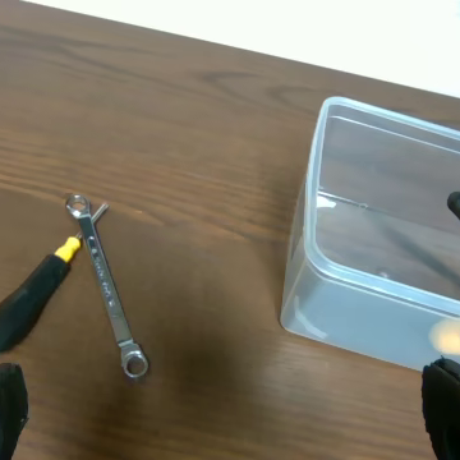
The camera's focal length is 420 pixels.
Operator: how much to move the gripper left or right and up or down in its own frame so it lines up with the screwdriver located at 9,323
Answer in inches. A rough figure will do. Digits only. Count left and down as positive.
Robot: 5, 4
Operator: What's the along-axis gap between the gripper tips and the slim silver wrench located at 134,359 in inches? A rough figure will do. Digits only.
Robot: 5
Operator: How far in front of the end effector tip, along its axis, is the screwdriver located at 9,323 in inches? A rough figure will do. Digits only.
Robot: 6
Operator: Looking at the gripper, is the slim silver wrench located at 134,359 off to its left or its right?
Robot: left
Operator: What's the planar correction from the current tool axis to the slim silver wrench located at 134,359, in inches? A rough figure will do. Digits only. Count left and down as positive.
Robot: 2, 5
